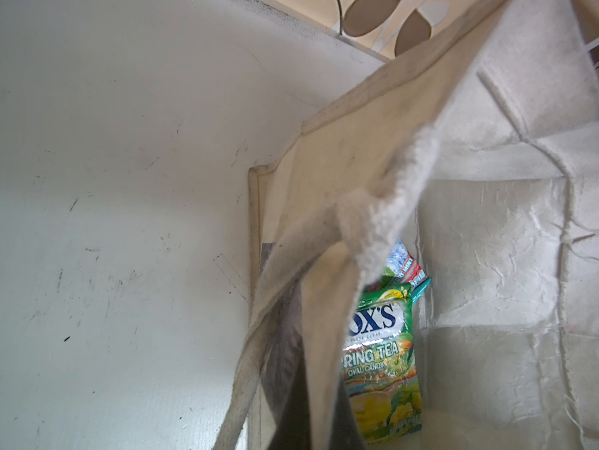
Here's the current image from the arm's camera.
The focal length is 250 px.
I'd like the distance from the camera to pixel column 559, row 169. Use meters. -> Approximately 0.143 meters.
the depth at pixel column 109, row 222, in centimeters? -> Approximately 27.5 centimeters.
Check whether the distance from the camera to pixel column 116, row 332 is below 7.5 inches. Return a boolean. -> False
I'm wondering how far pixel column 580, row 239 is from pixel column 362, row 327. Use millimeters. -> Approximately 181 millimeters.
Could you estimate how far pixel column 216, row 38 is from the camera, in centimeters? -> Approximately 36.6 centimeters.
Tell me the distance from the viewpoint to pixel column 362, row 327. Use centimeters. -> Approximately 23.3 centimeters.
